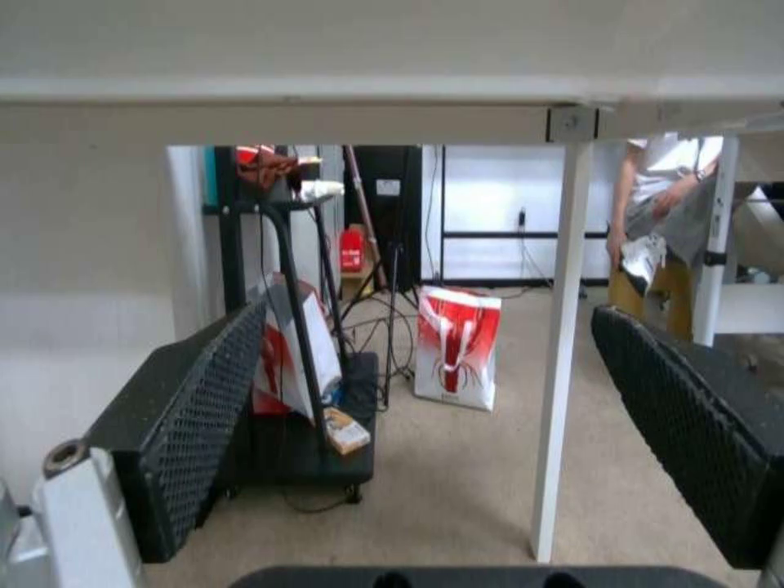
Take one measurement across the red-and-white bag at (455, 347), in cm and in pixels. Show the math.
Actual size ≈ 28.0 cm
Opposite edges: (417, 345), (494, 351)
Size in the image = √((494 − 417)² + (351 − 345)²) = 77 px
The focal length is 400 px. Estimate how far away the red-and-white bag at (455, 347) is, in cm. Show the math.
Depth = focal length × actual size / size in the image = 400 × 28.0 / 77 = 145.5 cm
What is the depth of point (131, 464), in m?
0.068
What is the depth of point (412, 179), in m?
2.845
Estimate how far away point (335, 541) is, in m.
0.943
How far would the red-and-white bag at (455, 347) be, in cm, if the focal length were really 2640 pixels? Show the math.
Depth = focal length × actual size / size in the image = 2640 × 28.0 / 77 = 960.0 cm
